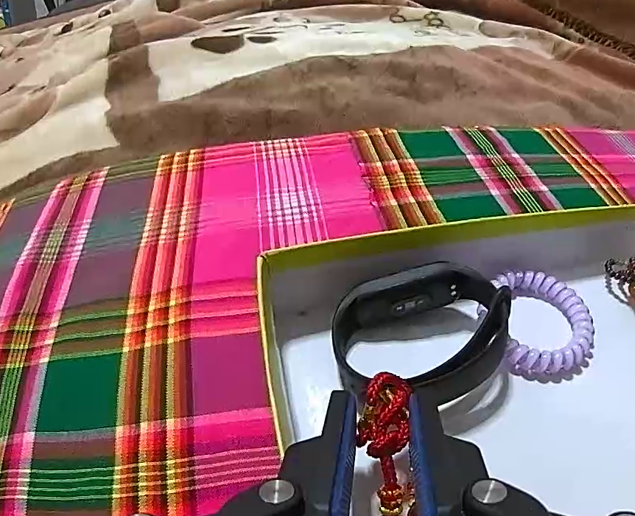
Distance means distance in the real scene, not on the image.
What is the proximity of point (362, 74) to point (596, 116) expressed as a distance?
29.5 cm

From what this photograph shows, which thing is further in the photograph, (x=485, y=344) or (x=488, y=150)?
(x=488, y=150)

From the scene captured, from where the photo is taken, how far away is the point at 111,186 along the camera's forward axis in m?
0.263

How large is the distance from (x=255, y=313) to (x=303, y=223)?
6.1 cm

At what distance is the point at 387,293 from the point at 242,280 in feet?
0.224

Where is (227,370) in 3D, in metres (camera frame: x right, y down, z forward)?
(-0.034, 0.041, 0.164)

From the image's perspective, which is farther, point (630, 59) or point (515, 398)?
point (630, 59)

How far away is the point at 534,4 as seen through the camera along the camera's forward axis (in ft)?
2.481

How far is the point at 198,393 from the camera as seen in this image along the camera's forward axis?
0.515ft

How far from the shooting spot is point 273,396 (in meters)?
0.123

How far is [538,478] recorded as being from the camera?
12.4cm

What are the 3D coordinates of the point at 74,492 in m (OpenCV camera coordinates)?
(-0.088, 0.078, 0.127)

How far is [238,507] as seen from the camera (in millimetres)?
72

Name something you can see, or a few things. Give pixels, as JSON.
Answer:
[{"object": "black band", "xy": [421, 324]}, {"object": "red knotted cord charm", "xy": [387, 420]}]

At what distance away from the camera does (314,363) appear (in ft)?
0.543

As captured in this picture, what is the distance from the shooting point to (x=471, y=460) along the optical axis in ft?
0.275

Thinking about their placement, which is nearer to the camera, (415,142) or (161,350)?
(161,350)

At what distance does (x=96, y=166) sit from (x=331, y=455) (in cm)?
41.0
